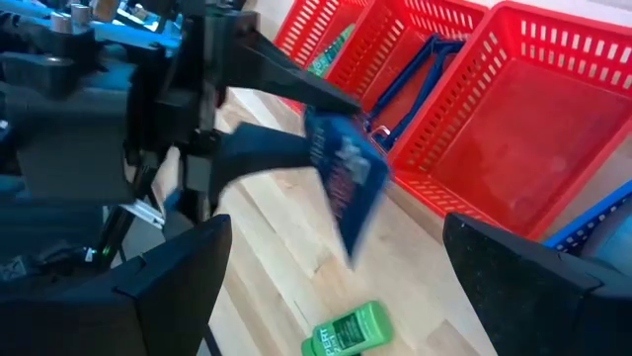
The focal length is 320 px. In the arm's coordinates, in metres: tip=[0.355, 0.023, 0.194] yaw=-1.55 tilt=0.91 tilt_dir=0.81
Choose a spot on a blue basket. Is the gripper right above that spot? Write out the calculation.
Blue basket: pixel (567, 240)
Going straight down, the gripper lands at: (366, 233)
Gap right in the image ≈ 0.048 m
Gap up in the image ≈ 0.000 m
Image right, in the arm's axes = (cos(yaw), sin(yaw)) = (cos(-1.55), sin(-1.55)) = (0.021, -1.000)
Image up, in the arm's axes = (-sin(yaw), cos(yaw)) = (1.000, 0.021)
Move = gap right × image right + gap up × image up = 0.048 × (0.021, -1.000) + 0.000 × (1.000, 0.021) = (0.001, -0.048) m
New position = tip + move = (0.355, 0.023) + (0.001, -0.048) = (0.356, -0.025) m
Distance to move = √(0.001² + (-0.048)²) = 0.048 m
Lined up (within 0.02 m)? 0.048 ≥ 0.02, so no
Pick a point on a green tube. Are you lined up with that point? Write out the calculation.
Green tube: pixel (358, 330)
Going straight down, the gripper lands at: (366, 233)
Gap right in the image ≈ -0.114 m
Gap up in the image ≈ -0.077 m
Image right, in the arm's axes = (cos(yaw), sin(yaw)) = (cos(-1.55), sin(-1.55)) = (0.021, -1.000)
Image up, in the arm's axes = (-sin(yaw), cos(yaw)) = (1.000, 0.021)
Move = gap right × image right + gap up × image up = -0.114 × (0.021, -1.000) + (-0.077) × (1.000, 0.021) = (-0.079, 0.112) m
New position = tip + move = (0.355, 0.023) + (-0.079, 0.112) = (0.276, 0.135) m
Distance to move = √((-0.079)² + 0.112²) = 0.137 m
Lined up (within 0.02 m)? 0.137 ≥ 0.02, so no
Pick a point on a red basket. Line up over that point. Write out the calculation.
Red basket: pixel (518, 127)
Going straight down, the gripper lands at: (366, 233)
Gap right in the image ≈ 0.026 m
Gap up in the image ≈ 0.092 m
Image right, in the arm's axes = (cos(yaw), sin(yaw)) = (cos(-1.55), sin(-1.55)) = (0.021, -1.000)
Image up, in the arm's axes = (-sin(yaw), cos(yaw)) = (1.000, 0.021)
Move = gap right × image right + gap up × image up = 0.026 × (0.021, -1.000) + 0.092 × (1.000, 0.021) = (0.093, -0.024) m
New position = tip + move = (0.355, 0.023) + (0.093, -0.024) = (0.448, -0.001) m
Distance to move = √(0.093² + (-0.024)²) = 0.096 m
Already lined up (within 0.02 m)? 0.096 ≥ 0.02, so no
